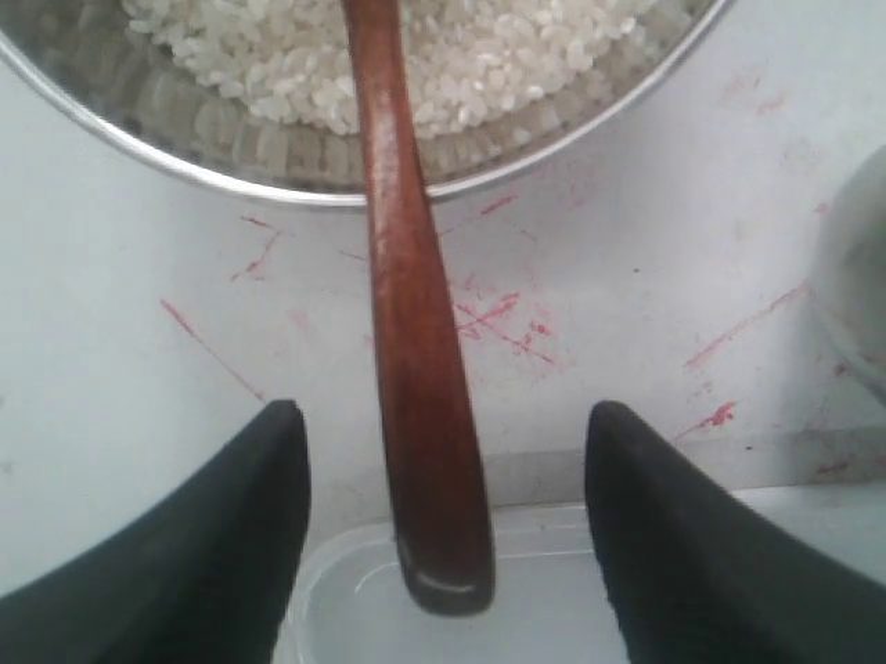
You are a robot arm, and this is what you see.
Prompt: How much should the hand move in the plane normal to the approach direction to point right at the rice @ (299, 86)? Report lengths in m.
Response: 0.026 m to the left, 0.065 m up.

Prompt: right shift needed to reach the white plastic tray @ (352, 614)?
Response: No.

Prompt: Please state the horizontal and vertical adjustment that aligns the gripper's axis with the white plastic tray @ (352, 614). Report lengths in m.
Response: 0.025 m to the left, 0.083 m down.

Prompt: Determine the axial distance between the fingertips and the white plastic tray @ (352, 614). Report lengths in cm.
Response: 5.4 cm.

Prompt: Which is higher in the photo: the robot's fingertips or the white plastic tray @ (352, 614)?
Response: The robot's fingertips.

